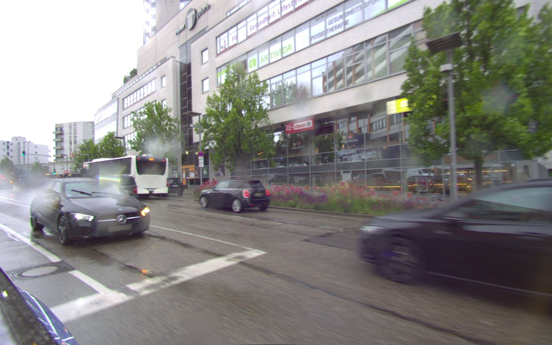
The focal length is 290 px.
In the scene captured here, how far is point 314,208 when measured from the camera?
491 inches

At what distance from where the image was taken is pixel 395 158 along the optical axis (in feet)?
66.6

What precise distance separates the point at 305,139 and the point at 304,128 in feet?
8.70

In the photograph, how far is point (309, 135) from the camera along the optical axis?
84.8ft

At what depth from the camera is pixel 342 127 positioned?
2408 cm

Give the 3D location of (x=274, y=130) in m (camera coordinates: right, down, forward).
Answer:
(0.25, -3.56, 25.66)

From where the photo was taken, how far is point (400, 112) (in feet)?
66.2

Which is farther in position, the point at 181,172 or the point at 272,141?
the point at 181,172

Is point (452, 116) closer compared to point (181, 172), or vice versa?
point (452, 116)

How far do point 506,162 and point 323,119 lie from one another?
1345cm

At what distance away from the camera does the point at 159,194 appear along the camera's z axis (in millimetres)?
19766

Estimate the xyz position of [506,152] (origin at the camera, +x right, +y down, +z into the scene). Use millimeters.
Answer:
(13075, -1016, 15991)

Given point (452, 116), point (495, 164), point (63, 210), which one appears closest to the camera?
point (63, 210)

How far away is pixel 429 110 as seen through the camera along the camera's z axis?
14.8 m

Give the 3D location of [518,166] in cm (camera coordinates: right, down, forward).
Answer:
(1349, -25, 1566)

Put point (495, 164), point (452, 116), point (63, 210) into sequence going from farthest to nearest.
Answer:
1. point (495, 164)
2. point (452, 116)
3. point (63, 210)

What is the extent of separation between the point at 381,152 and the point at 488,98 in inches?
437

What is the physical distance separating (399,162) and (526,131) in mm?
11047

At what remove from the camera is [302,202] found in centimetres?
1318

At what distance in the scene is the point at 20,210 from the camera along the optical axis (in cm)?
1291

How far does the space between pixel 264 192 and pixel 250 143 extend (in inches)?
545

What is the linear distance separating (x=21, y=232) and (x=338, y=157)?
67.5 feet

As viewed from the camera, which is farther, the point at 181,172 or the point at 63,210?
the point at 181,172
